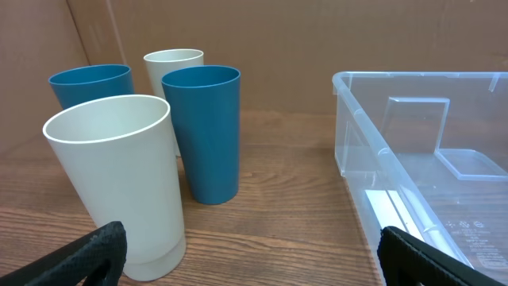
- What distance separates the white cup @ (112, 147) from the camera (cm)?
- 17.1 cm
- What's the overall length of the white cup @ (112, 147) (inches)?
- 6.9 in
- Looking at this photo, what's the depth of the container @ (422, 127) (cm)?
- 41.1 cm
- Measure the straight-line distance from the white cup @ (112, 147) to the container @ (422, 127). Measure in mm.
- 437 mm
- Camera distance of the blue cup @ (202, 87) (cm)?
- 25.5 cm
